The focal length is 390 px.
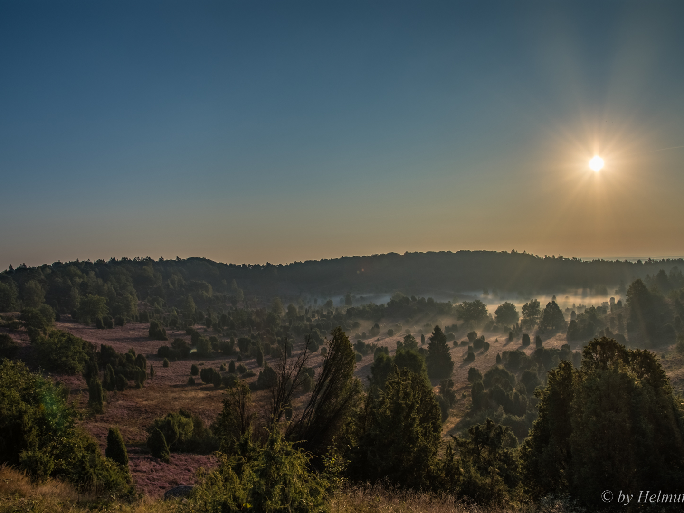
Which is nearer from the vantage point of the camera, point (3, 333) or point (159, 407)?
point (159, 407)

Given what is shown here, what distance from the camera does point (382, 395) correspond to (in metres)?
20.1

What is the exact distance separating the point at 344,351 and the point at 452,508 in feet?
26.2

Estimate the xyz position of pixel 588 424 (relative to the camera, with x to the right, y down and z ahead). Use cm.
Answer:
(905, 618, 1381)

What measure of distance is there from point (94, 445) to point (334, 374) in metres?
11.7

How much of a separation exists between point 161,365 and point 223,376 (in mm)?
13495

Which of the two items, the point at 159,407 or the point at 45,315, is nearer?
the point at 159,407

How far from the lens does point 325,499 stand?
8276mm

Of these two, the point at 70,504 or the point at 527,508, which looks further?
the point at 527,508

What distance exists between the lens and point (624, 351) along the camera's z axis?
1508 cm

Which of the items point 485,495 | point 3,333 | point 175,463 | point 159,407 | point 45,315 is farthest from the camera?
point 45,315

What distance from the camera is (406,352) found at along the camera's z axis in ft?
139

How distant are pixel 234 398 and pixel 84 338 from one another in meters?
72.1

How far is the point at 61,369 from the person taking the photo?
175ft

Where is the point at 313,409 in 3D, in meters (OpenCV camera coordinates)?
(-1.31, 7.13, 17.91)

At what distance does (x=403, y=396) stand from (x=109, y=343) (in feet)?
246

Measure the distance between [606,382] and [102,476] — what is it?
65.8 ft

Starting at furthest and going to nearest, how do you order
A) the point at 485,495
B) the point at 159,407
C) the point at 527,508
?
the point at 159,407 > the point at 485,495 > the point at 527,508

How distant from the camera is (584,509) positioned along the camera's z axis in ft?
41.2

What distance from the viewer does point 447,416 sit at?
45403 mm

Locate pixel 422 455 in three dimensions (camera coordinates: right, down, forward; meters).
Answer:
(3.68, 9.01, 17.27)

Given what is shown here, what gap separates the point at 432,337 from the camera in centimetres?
6546

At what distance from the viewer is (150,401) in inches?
1874
